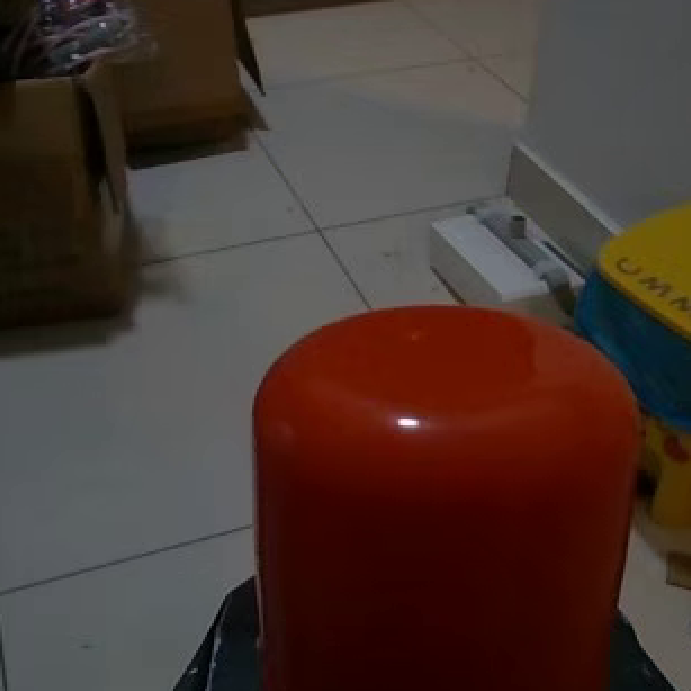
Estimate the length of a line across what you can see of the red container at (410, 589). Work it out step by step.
True span ≈ 2.5 cm
Opposite edges: (262, 589), (617, 589)
Span in pixels = 617 − 262 = 355 px
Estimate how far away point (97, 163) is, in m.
1.14
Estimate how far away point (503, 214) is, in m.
1.28
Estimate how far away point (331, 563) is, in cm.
6.1
